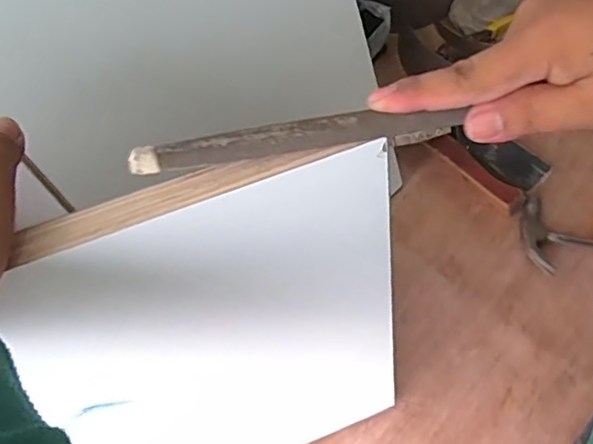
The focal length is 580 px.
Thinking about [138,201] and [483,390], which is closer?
[138,201]

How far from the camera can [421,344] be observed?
689 mm

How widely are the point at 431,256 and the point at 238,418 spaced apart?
0.309m

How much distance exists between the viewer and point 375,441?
0.653 m

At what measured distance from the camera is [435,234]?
0.760 metres

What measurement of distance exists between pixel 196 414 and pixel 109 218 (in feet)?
1.421

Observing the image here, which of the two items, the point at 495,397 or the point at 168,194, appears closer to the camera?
the point at 168,194

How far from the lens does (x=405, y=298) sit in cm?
71.8

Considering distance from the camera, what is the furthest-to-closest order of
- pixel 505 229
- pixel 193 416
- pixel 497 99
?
pixel 505 229, pixel 193 416, pixel 497 99

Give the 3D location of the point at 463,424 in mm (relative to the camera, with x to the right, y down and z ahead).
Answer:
(187, 227, 645)

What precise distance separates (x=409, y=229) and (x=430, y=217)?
33 millimetres

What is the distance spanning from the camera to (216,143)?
267mm

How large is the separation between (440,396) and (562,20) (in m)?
0.508

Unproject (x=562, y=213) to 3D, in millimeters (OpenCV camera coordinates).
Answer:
(354, -11, 741)

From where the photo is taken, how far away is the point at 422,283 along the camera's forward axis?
2.380ft

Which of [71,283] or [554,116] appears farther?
[71,283]

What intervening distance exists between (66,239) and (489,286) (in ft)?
1.872

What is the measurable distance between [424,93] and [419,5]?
0.712 meters

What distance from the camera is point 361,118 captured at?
275 millimetres

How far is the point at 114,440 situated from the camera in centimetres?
63.6

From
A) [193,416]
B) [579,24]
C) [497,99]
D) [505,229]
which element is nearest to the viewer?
[579,24]

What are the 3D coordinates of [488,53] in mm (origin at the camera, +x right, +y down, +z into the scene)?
(90, -79, 261)

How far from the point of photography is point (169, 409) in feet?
2.125
